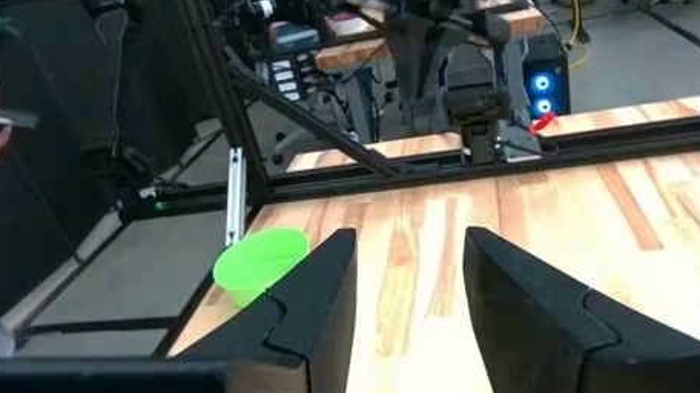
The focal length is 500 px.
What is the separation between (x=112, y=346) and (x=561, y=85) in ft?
7.821

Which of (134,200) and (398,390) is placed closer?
(398,390)

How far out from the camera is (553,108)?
240.9 cm

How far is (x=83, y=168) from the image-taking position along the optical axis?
3.180m

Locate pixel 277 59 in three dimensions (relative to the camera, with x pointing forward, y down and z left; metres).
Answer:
(2.001, -0.553, 0.290)

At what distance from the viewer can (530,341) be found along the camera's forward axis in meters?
0.074

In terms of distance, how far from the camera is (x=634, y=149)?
68.4cm

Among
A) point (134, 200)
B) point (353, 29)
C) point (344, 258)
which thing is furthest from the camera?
point (353, 29)

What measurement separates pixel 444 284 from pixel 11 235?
2.799 meters

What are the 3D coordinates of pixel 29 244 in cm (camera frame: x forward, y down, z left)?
(275.8, 25.6, 171.1)

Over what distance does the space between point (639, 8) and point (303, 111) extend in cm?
516.7

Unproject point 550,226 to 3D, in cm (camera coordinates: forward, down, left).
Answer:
(60.1, 3.6, -24.6)

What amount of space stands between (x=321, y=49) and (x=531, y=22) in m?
0.809

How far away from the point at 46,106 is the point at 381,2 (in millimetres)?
3096

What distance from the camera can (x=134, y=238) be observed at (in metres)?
3.116

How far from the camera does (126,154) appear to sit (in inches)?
34.00

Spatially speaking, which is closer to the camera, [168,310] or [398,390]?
[398,390]

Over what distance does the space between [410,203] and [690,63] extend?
11.369 feet

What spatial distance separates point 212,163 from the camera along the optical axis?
3.589 metres

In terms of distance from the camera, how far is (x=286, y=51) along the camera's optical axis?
197.3 centimetres

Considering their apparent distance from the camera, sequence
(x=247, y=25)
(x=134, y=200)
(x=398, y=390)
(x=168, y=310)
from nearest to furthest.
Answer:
1. (x=398, y=390)
2. (x=134, y=200)
3. (x=247, y=25)
4. (x=168, y=310)

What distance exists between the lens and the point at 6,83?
8.940ft

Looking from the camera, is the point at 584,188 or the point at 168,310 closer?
the point at 584,188
